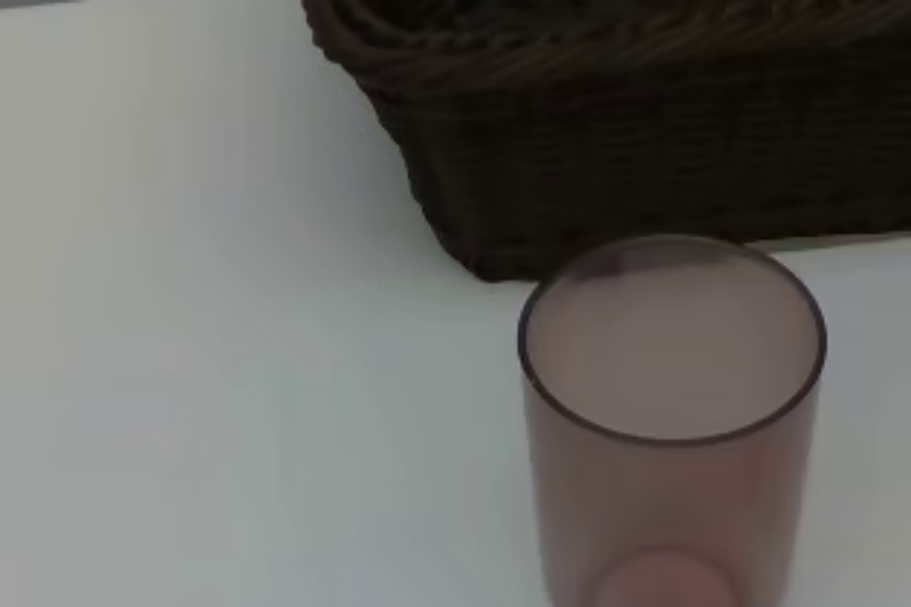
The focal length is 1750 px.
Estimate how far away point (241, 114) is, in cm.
61.7
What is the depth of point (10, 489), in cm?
50.7
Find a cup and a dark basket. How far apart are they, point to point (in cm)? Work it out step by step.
Cup: at (672, 351), depth ≈ 42.8 cm
Dark basket: at (614, 24), depth ≈ 46.7 cm
Gap in the image plane ≈ 9.0 cm
Depth gap = 46.7 − 42.8 = 3.9 cm
Straight-line distance = √(gap in the image plane² + depth gap²) = √(9.0² + 3.9²) = 9.8 cm
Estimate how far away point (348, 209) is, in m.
0.583
